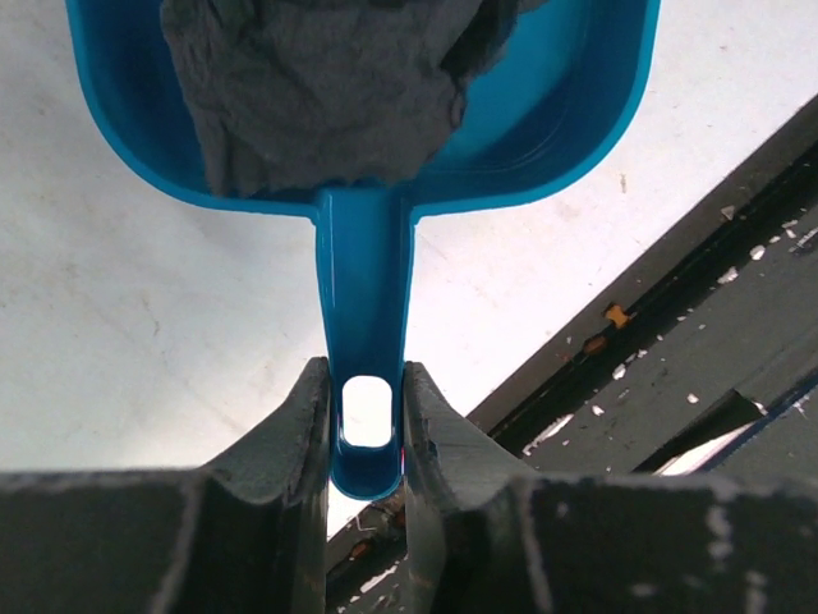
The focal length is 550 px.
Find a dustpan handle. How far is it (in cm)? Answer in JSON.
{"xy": [364, 223], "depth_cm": 12.2}
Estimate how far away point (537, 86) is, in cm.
13.3
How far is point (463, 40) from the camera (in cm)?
9.4
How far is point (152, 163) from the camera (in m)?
0.114
